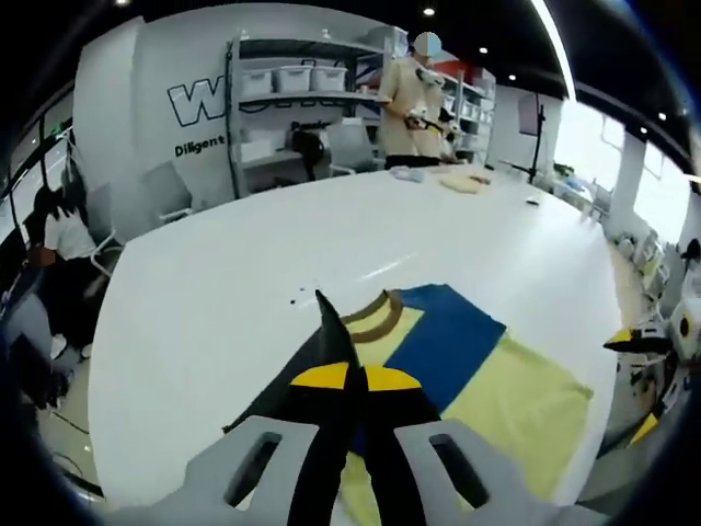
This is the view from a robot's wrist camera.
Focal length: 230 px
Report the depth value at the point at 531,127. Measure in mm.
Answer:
Roughly 1244 mm from the viewpoint.
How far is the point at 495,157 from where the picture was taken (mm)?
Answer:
3783 mm.
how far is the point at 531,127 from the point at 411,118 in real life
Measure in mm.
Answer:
roughly 1227 mm
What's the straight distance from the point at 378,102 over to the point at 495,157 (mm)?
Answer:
The distance is about 4011 mm.
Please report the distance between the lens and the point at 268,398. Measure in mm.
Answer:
I'd estimate 236 mm.
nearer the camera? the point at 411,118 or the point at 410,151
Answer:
It's the point at 411,118.
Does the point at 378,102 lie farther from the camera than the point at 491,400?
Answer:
Yes.
